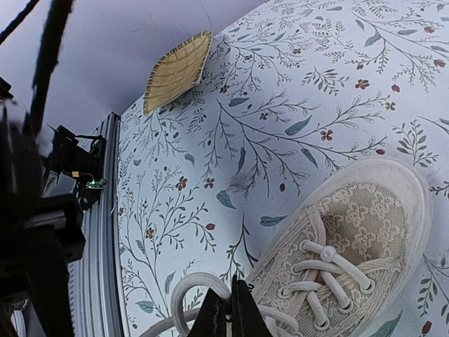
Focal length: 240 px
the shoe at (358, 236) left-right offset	0.08 m right.
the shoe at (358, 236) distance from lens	0.13 m.
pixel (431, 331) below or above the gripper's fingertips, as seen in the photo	Below.
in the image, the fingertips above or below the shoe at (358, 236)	Below.
